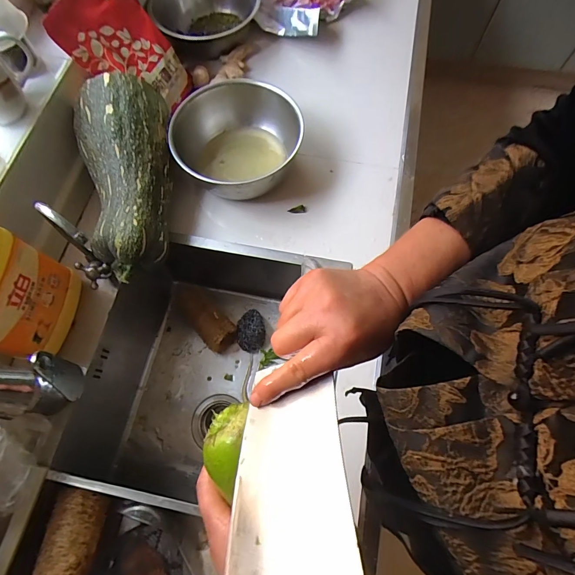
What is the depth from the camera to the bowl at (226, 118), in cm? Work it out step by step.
Edge pixels: (167, 137), (303, 137)
Actual size parallel to the image plane ~ 24.6 cm
Size in pixels = 303 - 167 = 136 px
Focal length ~ 350 px
Depth = focal length * actual size / size in pixels = 350 * 24.6 / 136 = 63.3 cm
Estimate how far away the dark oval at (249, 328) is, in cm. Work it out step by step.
Edge pixels: (251, 309), (251, 353)
Actual size parallel to the image plane ~ 9.5 cm
Size in pixels = 353 - 309 = 44 px
Depth = focal length * actual size / size in pixels = 350 * 9.5 / 44 = 75.6 cm
